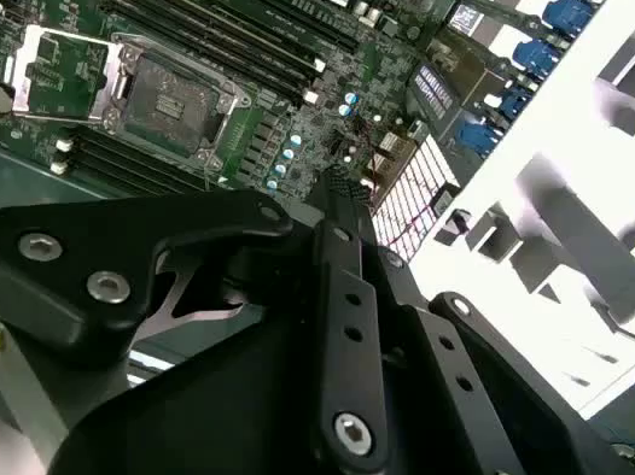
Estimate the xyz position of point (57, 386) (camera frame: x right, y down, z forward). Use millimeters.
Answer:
(-37, 21, 67)

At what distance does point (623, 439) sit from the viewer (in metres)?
1.91

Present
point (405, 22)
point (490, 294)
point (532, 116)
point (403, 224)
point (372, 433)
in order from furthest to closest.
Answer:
point (490, 294)
point (405, 22)
point (403, 224)
point (532, 116)
point (372, 433)

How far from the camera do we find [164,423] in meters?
0.06

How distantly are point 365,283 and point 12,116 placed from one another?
357mm

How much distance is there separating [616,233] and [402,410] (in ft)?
1.35

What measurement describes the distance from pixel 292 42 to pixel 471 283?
27.2 cm

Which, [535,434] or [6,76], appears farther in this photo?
[6,76]

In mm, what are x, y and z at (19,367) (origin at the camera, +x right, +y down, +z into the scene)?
(-44, 19, 69)

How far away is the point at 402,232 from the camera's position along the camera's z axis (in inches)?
10.55

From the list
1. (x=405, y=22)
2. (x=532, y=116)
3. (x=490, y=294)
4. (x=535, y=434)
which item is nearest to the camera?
(x=535, y=434)

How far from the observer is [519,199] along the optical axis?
1.311 ft

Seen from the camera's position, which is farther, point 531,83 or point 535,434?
point 531,83

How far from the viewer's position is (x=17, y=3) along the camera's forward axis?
30.3cm

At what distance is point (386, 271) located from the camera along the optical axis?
11.6cm

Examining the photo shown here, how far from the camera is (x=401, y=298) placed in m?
0.11

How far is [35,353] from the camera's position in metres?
0.07

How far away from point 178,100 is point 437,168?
0.19 metres

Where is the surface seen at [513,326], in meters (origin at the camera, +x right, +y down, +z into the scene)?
(0.194, 0.088, 0.481)

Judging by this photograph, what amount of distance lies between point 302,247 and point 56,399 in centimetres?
6.2

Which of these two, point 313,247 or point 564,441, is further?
point 313,247

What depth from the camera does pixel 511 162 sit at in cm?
20.4

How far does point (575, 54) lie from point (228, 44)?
21.7 cm
